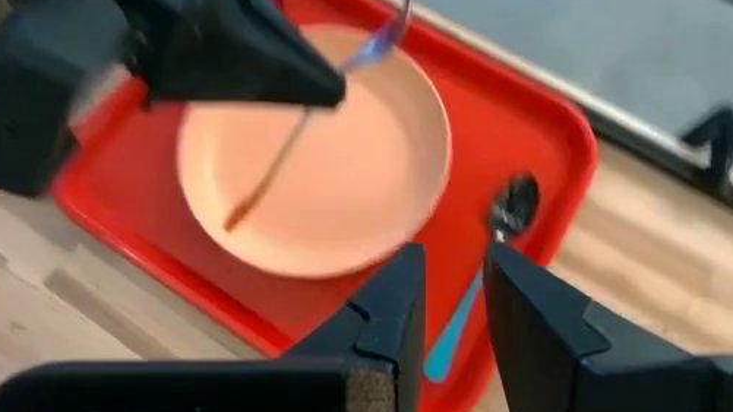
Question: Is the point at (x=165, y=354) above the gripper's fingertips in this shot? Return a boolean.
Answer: False

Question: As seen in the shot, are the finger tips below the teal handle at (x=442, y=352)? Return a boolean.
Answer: False

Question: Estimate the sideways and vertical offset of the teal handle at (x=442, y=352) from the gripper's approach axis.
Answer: 0.013 metres to the right, 0.233 metres down

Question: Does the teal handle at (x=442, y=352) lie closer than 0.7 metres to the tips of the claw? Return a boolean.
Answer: True

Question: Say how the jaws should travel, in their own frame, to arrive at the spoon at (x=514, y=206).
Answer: 0.082 metres to the right, 0.124 metres down, 0.310 metres forward

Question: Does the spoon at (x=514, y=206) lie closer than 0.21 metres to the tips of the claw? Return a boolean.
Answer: False

